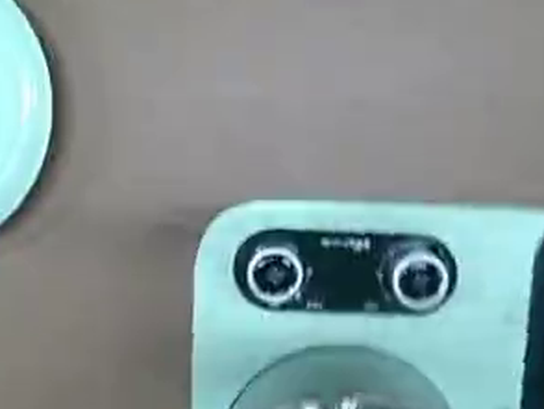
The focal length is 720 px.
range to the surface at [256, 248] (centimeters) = 43
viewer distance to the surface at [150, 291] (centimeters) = 49
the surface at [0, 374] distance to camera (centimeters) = 50
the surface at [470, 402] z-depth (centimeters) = 43
